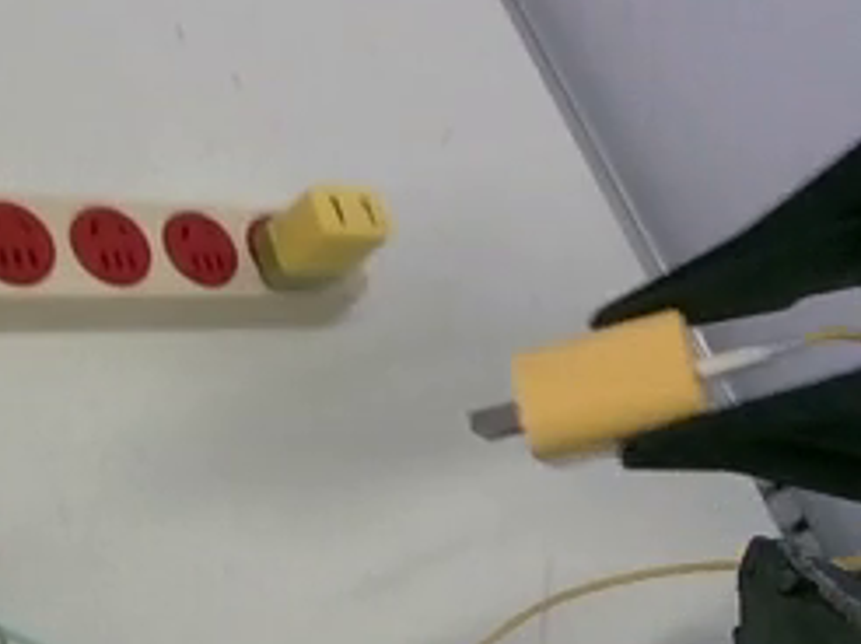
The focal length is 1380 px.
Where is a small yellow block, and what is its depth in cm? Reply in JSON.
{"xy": [323, 232], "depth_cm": 57.0}
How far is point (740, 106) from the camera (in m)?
0.89
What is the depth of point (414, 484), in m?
0.65
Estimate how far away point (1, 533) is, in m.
0.50
